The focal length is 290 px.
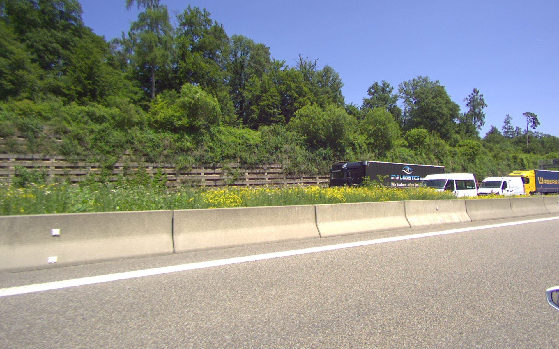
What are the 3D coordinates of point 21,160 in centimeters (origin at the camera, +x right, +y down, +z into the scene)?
(-1995, -118, 2198)

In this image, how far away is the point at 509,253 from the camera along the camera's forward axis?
5.97 metres

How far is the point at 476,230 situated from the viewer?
862 centimetres

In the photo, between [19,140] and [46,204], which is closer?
[46,204]

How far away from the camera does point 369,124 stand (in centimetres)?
4252

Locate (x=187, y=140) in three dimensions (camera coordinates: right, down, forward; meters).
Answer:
(-9.38, -3.45, 28.71)

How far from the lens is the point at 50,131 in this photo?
2346 centimetres

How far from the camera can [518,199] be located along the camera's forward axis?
1327 centimetres

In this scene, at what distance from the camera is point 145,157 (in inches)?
1049

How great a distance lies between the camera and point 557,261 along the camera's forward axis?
539cm

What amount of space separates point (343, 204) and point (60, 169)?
81.2 feet

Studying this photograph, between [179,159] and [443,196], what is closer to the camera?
[443,196]

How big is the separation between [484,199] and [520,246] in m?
5.89

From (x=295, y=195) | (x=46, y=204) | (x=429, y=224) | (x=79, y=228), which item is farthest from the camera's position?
(x=429, y=224)

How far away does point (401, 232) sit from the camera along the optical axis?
793cm

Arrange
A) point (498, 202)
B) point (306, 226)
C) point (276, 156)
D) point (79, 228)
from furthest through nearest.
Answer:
point (276, 156) → point (498, 202) → point (306, 226) → point (79, 228)

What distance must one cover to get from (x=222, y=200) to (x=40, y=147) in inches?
937

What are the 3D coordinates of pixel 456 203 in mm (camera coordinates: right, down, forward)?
(6534, 952, 10699)

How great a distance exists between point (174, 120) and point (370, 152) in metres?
27.4

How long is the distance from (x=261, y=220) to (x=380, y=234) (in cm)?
331

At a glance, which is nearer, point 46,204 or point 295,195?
point 46,204

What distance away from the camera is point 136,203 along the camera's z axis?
19.7 feet

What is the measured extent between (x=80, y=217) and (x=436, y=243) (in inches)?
287
